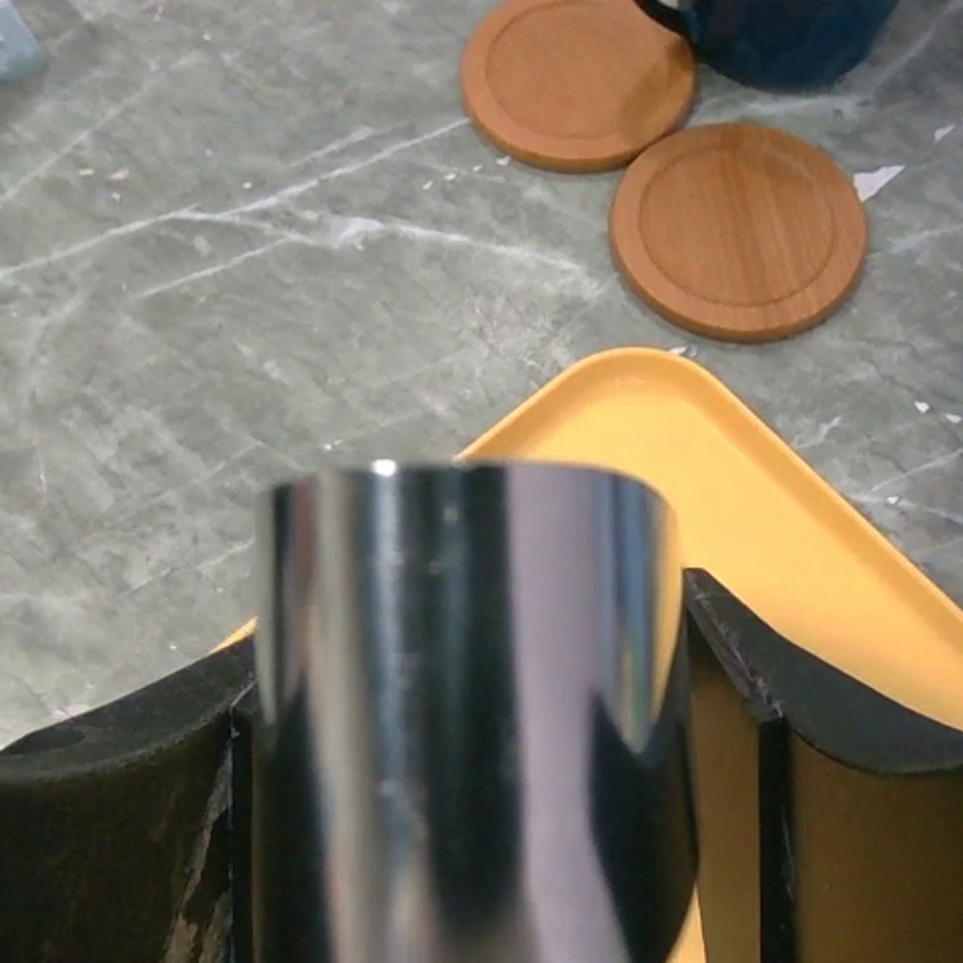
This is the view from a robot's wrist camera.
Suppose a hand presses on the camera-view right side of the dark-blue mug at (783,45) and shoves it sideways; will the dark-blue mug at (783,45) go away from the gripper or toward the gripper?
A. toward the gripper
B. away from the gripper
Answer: A
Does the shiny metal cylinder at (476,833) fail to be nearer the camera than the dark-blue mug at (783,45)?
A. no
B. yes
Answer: A
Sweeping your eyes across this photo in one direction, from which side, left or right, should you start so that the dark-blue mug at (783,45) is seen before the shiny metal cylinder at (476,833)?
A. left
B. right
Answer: B
